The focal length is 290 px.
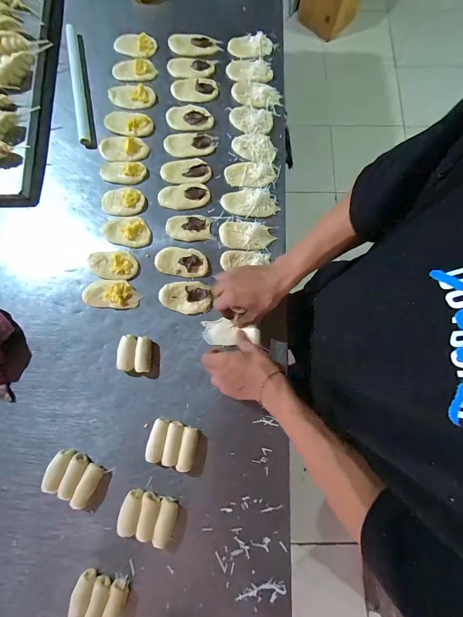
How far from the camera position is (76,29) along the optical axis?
2.136ft

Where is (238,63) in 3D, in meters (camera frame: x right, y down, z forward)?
(0.016, -0.531, 0.634)

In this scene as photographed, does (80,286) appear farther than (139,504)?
Yes

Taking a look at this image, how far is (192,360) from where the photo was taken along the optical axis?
0.526 meters

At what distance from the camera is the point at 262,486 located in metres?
0.485

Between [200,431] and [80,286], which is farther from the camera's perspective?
[80,286]

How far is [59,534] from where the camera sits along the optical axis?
18.60 inches

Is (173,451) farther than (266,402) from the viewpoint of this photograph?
Yes

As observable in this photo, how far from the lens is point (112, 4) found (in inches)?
26.78

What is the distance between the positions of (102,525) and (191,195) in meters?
0.598

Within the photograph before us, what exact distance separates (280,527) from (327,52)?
213.0cm

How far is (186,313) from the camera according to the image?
0.539 metres

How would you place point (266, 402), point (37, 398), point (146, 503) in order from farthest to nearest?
point (37, 398)
point (146, 503)
point (266, 402)

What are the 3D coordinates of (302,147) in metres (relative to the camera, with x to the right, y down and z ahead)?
(0.369, -0.840, 1.528)

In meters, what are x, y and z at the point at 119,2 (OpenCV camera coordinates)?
(-0.263, -0.717, 0.683)

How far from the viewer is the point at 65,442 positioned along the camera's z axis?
0.499m

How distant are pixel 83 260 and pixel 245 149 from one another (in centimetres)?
38.8

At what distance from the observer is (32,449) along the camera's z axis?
50.1 cm

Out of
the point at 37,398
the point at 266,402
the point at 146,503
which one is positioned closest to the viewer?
the point at 266,402

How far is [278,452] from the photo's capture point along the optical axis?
0.495 m

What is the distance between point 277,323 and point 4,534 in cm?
56.7

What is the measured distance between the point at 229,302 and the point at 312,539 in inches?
48.56

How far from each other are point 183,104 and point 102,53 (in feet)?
0.817
